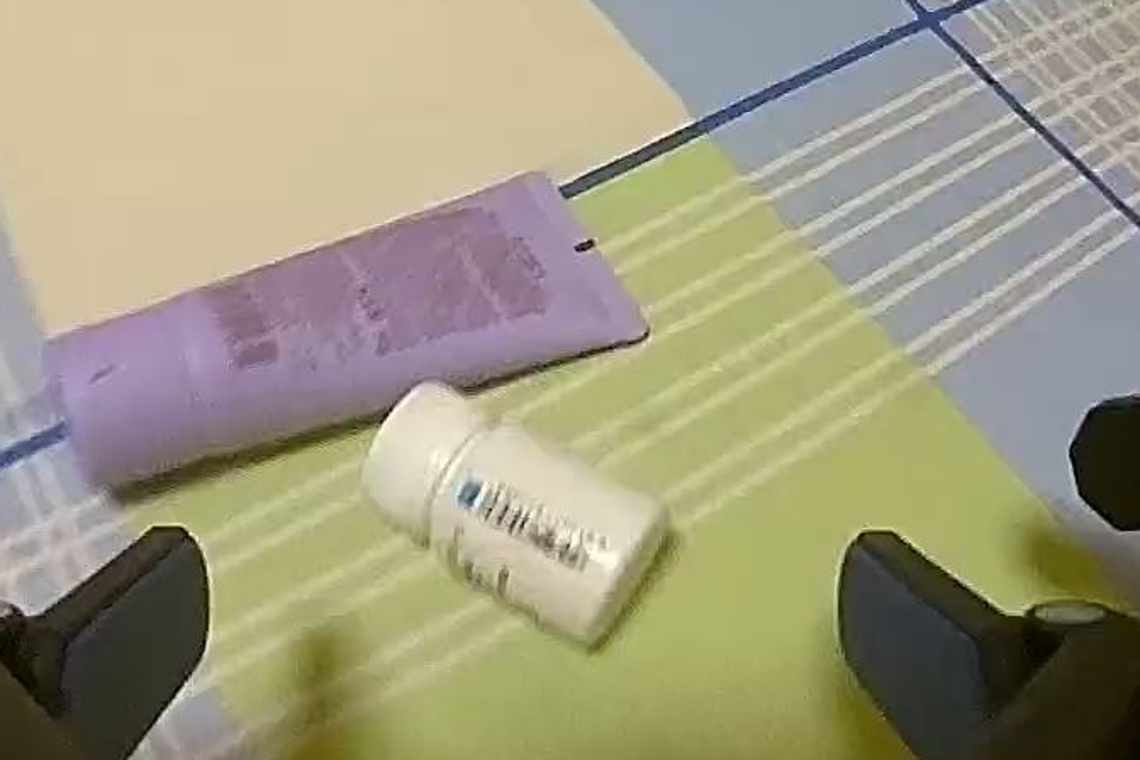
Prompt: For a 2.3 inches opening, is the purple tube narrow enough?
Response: yes

